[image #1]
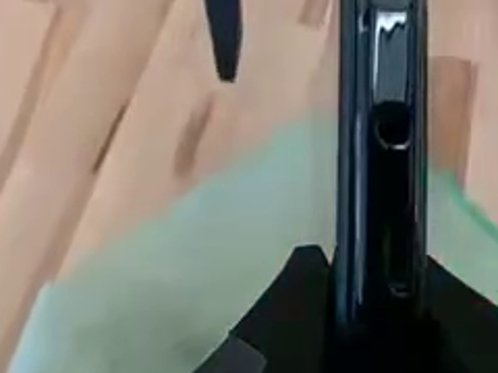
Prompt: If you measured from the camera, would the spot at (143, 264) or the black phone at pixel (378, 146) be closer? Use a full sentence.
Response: Between the spot at (143, 264) and the black phone at pixel (378, 146), the lens is nearest to the black phone at pixel (378, 146).

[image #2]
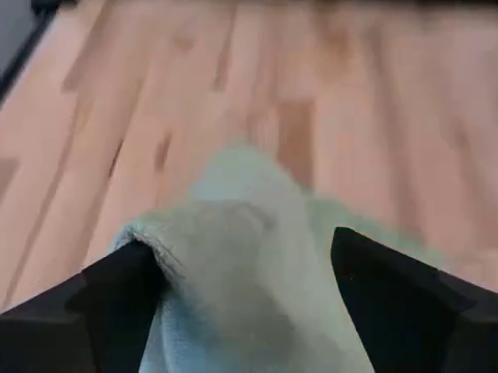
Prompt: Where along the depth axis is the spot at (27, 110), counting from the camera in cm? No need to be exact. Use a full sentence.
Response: The camera sees the spot at (27, 110) at a depth of 32 centimeters.

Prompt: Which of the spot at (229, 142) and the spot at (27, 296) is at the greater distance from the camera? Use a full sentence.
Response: Measured from the camera, the farther of the spot at (229, 142) and the spot at (27, 296) is the spot at (229, 142).

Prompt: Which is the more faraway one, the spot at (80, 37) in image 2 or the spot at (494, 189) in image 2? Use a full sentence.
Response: Of the spot at (80, 37) in image 2 and the spot at (494, 189) in image 2, the camera is farther from the spot at (80, 37) in image 2.

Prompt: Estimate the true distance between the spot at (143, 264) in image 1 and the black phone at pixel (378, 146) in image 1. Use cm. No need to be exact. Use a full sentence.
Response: Between the spot at (143, 264) in image 1 and the black phone at pixel (378, 146) in image 1, the distance is 25 centimeters.

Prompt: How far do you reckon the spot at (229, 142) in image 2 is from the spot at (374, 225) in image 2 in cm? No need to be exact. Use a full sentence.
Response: The distance from the spot at (229, 142) in image 2 to the spot at (374, 225) in image 2 is 14 centimeters.

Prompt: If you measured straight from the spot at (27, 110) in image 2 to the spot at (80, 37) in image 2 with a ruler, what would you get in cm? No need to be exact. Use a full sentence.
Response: The distance of the spot at (27, 110) in image 2 from the spot at (80, 37) in image 2 is about 12 centimeters.

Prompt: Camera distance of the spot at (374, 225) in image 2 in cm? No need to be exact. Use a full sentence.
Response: The spot at (374, 225) in image 2 is at a depth of 28 centimeters.

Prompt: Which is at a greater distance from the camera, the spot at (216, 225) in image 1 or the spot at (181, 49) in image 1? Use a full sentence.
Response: Ranking the spot at (216, 225) in image 1 and the spot at (181, 49) in image 1 by depth, the farther comes out as the spot at (181, 49) in image 1.

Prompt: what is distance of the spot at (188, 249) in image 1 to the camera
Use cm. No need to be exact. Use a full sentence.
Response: In camera coordinates, the spot at (188, 249) in image 1 has a depth of 32 centimeters.

